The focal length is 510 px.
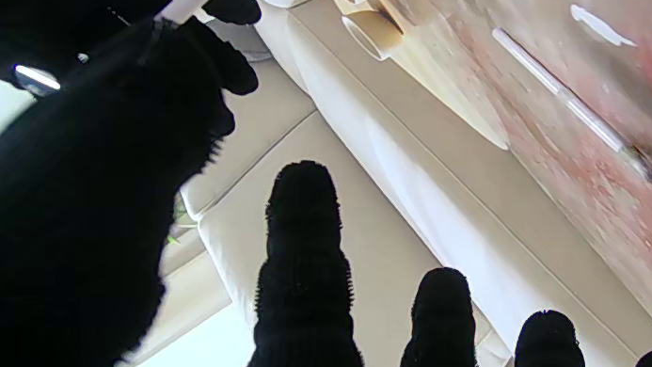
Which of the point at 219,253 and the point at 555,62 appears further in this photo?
the point at 219,253

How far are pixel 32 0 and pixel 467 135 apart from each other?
491mm

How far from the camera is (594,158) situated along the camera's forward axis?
1.076 ft

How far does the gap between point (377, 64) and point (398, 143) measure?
14.7cm

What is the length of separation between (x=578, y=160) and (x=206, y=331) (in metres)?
0.466

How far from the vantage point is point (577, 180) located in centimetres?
39.5

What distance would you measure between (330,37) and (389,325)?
17.90 inches

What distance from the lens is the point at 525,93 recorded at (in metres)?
0.377

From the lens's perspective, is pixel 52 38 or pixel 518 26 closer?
pixel 52 38

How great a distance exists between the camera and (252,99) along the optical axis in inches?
31.13

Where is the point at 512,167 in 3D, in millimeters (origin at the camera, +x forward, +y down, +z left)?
(576, -18, -219)

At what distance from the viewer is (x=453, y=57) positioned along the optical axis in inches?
21.03

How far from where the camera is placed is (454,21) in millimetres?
433

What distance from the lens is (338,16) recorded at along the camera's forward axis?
0.822m

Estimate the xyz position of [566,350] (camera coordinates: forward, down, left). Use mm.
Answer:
(123, 42, -61)

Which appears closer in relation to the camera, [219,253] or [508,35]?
[508,35]

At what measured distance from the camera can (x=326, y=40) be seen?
79.7 centimetres

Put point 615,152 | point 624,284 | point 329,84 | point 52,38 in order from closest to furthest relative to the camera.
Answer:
1. point 52,38
2. point 615,152
3. point 624,284
4. point 329,84

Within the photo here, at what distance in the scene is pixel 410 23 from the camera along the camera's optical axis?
2.087 feet

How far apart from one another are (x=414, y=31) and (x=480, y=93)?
16.3 centimetres

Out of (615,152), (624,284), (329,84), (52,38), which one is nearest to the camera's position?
(52,38)

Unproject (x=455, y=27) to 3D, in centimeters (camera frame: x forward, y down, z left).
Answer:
(44.7, -14.1, -11.8)

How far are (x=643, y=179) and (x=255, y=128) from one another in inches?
22.26
